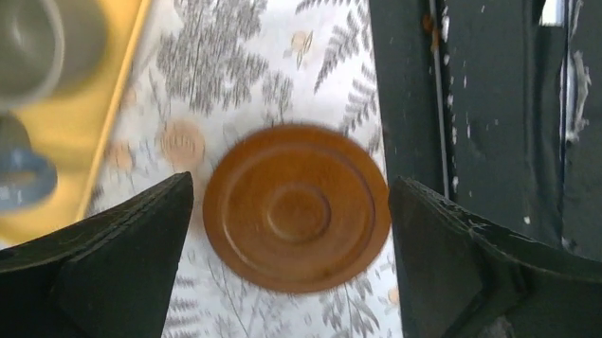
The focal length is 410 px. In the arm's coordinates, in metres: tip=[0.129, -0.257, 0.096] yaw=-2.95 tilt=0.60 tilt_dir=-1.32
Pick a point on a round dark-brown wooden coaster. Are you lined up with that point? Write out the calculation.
Round dark-brown wooden coaster: pixel (297, 217)
Going straight down, the gripper lands at: (299, 133)
Offset right in the picture ≈ -0.001 m
Offset up in the picture ≈ -0.051 m
Picture right, in the arm's axes = (cos(yaw), sin(yaw)) = (cos(-2.95), sin(-2.95)) = (-0.982, -0.190)
Picture up, in the arm's axes = (-sin(yaw), cos(yaw)) = (0.190, -0.982)
Move = offset right × picture right + offset up × picture up = -0.001 × (-0.982, -0.190) + (-0.051) × (0.190, -0.982) = (-0.009, 0.050) m
New position = tip + move = (0.129, -0.257) + (-0.009, 0.050) = (0.120, -0.207) m
Length of the move = √((-0.009)² + 0.050²) = 0.051 m
Lined up (within 0.02 m)? 0.051 ≥ 0.02, so no
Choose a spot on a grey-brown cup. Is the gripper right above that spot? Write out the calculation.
Grey-brown cup: pixel (7, 20)
Going straight down, the gripper lands at: (299, 133)
Offset right in the picture ≈ -0.151 m
Offset up in the picture ≈ 0.060 m
Picture right, in the arm's axes = (cos(yaw), sin(yaw)) = (cos(-2.95), sin(-2.95)) = (-0.982, -0.190)
Picture up, in the arm's axes = (-sin(yaw), cos(yaw)) = (0.190, -0.982)
Move = offset right × picture right + offset up × picture up = -0.151 × (-0.982, -0.190) + 0.060 × (0.190, -0.982) = (0.160, -0.030) m
New position = tip + move = (0.129, -0.257) + (0.160, -0.030) = (0.289, -0.287) m
Length of the move = √(0.160² + (-0.030)²) = 0.163 m
Lined up (within 0.02 m)? 0.163 ≥ 0.02, so no
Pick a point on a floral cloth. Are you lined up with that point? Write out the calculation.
Floral cloth: pixel (255, 61)
Going straight down, the gripper lands at: (299, 133)
Offset right in the picture ≈ -0.024 m
Offset up in the picture ≈ 0.039 m
Picture right, in the arm's axes = (cos(yaw), sin(yaw)) = (cos(-2.95), sin(-2.95)) = (-0.982, -0.190)
Picture up, in the arm's axes = (-sin(yaw), cos(yaw)) = (0.190, -0.982)
Move = offset right × picture right + offset up × picture up = -0.024 × (-0.982, -0.190) + 0.039 × (0.190, -0.982) = (0.031, -0.034) m
New position = tip + move = (0.129, -0.257) + (0.031, -0.034) = (0.160, -0.291) m
Length of the move = √(0.031² + (-0.034)²) = 0.046 m
Lined up (within 0.02 m)? 0.046 ≥ 0.02, so no
